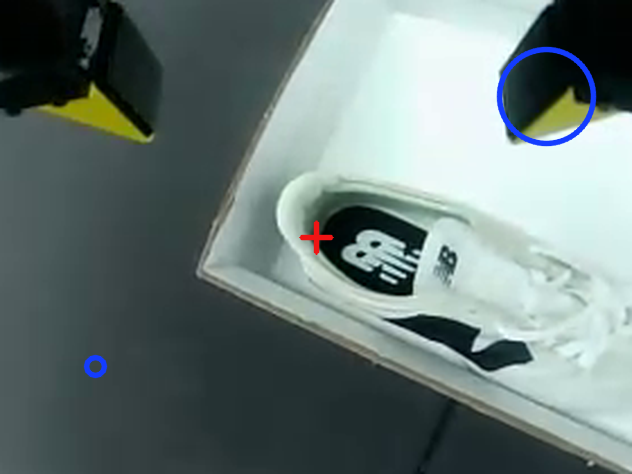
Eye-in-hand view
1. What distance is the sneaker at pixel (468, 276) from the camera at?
approximately 27.0 centimetres
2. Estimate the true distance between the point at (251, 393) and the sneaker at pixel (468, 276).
approximately 21.8 centimetres
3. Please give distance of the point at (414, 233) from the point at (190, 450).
approximately 27.9 centimetres
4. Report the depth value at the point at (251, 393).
approximately 38.8 centimetres
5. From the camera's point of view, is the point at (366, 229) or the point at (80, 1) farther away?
the point at (366, 229)
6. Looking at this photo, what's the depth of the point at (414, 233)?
approximately 32.8 centimetres
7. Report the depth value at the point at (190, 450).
approximately 39.6 centimetres
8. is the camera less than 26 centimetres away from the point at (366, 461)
no
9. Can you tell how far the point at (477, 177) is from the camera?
approximately 36.2 centimetres
